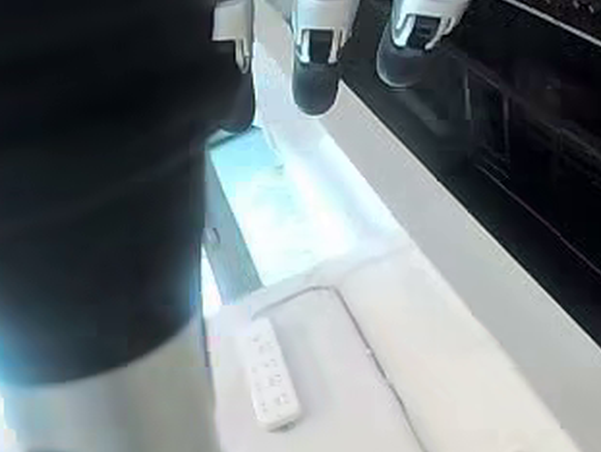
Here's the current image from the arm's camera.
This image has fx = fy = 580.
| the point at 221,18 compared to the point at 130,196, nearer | point at 130,196 |
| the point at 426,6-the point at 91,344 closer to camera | point at 91,344 |
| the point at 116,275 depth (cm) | 6.3 |
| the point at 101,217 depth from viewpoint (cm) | 6.0 |
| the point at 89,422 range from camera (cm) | 6.5 |
